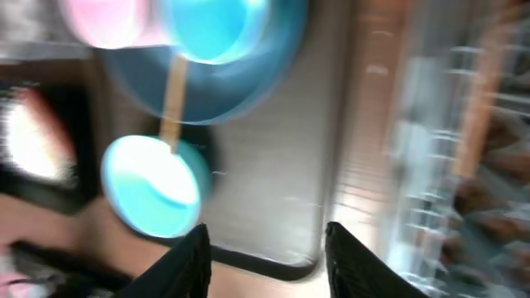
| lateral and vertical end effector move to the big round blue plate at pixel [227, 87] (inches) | left: 1.5, then up: 0.5 |
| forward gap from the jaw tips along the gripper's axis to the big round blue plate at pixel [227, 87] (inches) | 8.0 |
